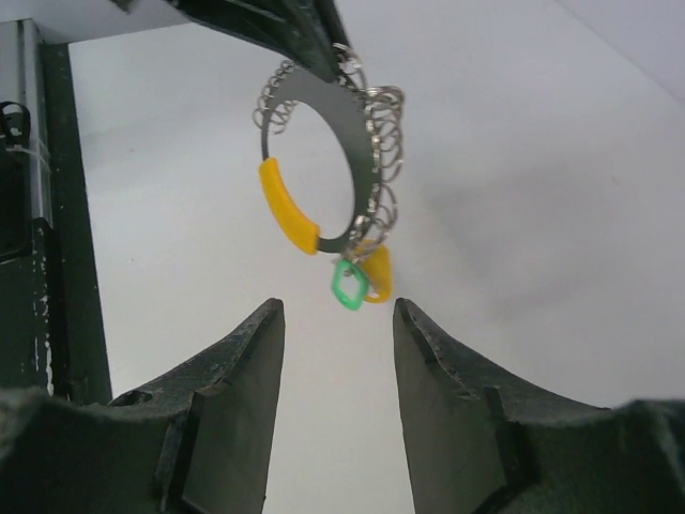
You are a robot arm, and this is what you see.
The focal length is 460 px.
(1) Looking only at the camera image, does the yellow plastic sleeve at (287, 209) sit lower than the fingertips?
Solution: no
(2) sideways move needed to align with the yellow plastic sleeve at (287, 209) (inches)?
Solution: left by 1.1 inches
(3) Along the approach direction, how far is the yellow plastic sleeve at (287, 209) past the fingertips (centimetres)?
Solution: 10.4 centimetres
